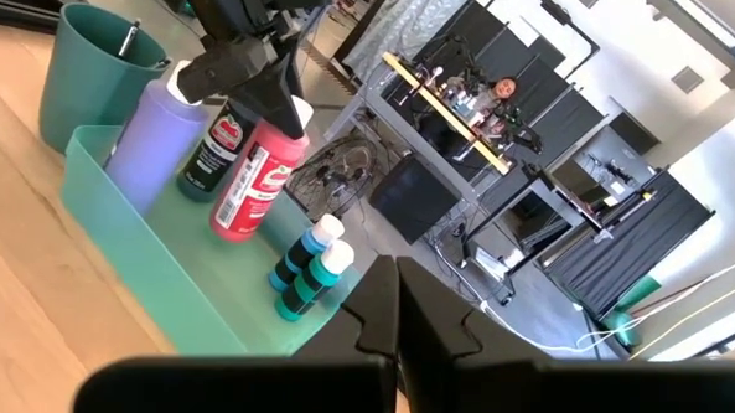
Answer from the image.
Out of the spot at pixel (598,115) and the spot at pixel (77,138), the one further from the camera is the spot at pixel (598,115).
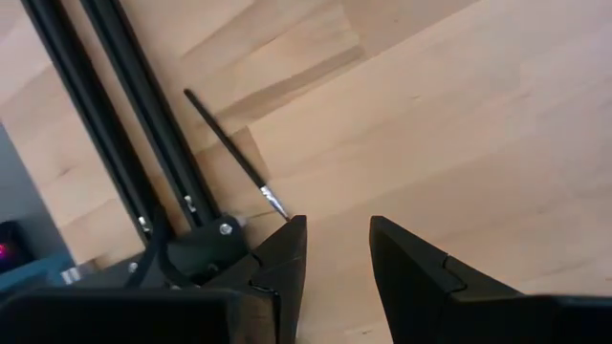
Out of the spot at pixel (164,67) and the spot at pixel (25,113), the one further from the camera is the spot at pixel (25,113).
